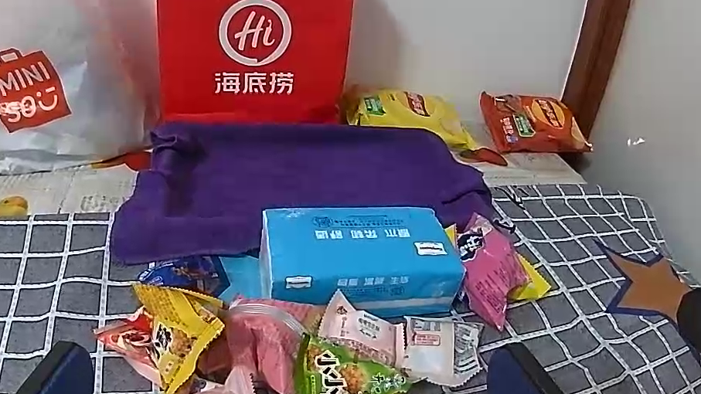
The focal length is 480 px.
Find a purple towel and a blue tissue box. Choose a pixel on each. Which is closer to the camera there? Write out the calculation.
Purple towel: at (207, 188), depth ≈ 51.7 cm
Blue tissue box: at (392, 261), depth ≈ 35.5 cm
Compare the depths: 35.5 < 51.7
Answer: blue tissue box
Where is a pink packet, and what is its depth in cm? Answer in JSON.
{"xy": [491, 261], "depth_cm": 36.1}
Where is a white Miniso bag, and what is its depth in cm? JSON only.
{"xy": [27, 59], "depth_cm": 44.1}
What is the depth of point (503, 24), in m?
0.659
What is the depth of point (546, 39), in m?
0.680
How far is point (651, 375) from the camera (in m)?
0.316
